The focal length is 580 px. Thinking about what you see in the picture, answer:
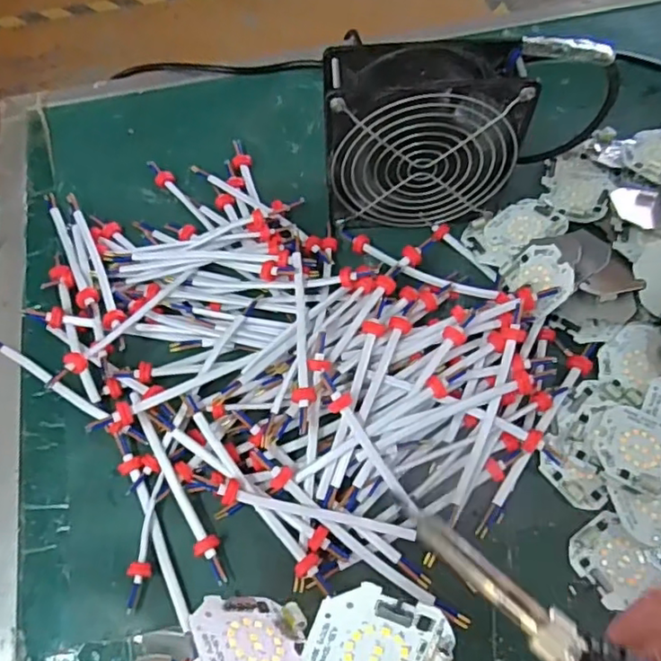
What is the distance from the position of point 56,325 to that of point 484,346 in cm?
26.7

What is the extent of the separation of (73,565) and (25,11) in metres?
1.979

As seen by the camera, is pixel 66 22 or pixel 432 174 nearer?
pixel 432 174

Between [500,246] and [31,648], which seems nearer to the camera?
[31,648]

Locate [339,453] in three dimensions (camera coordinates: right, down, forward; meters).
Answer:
(0.005, 0.068, 0.324)

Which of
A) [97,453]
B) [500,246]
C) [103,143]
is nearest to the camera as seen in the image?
[97,453]

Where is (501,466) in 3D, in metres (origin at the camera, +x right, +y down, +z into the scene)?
(0.096, 0.077, 0.329)

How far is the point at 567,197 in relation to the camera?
1.371 feet

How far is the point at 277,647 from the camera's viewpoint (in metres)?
0.218

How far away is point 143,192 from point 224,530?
25.7 cm

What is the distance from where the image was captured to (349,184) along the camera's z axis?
1.219 feet

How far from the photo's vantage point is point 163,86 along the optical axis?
494mm

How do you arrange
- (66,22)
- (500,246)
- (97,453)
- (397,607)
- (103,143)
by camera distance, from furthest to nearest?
(66,22)
(103,143)
(500,246)
(97,453)
(397,607)

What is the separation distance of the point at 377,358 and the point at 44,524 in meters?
0.210

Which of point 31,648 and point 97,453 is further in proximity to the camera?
point 97,453

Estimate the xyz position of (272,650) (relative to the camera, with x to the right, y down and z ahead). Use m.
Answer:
(-0.021, 0.118, 0.216)

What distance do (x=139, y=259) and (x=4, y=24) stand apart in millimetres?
1802

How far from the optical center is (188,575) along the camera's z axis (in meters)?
0.314

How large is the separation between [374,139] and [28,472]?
281 millimetres

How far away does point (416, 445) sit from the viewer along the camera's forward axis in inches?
13.40

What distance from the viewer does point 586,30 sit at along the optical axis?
1.717 ft

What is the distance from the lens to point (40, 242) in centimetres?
42.3

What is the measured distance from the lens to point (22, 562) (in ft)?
1.047
